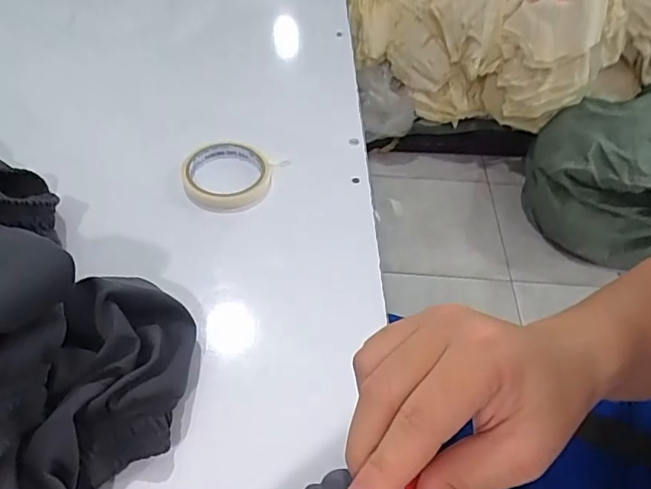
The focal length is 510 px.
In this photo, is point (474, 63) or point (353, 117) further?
point (474, 63)

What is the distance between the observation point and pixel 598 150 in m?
1.307

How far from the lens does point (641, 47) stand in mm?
1532

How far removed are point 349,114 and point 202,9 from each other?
35.1 centimetres

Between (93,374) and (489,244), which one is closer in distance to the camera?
(93,374)

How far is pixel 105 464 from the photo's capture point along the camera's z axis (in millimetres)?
332

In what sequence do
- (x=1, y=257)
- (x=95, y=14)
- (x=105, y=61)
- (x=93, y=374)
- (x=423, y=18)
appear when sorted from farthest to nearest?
(x=423, y=18)
(x=105, y=61)
(x=95, y=14)
(x=93, y=374)
(x=1, y=257)

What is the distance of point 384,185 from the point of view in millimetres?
1664

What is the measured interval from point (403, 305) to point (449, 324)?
121.1 cm

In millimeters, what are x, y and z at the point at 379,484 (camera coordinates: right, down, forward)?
(20, 87, 186)

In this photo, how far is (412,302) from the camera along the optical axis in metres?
1.427

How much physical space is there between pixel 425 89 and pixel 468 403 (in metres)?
1.542

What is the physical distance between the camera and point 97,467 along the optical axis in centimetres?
32.9

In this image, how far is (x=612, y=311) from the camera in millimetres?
302

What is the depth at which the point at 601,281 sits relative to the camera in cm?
143.7

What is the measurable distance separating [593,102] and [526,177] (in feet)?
0.975

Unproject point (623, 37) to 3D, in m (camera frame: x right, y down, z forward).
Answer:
(0.859, -0.595, 1.474)

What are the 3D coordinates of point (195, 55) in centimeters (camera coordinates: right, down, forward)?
(-29.7, -43.1, 116.5)

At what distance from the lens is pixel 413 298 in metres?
1.423

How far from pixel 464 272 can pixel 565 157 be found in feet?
1.407

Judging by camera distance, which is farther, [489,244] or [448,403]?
[489,244]

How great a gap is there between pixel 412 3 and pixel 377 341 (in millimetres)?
1638

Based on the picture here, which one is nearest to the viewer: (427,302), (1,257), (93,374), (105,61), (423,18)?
(1,257)
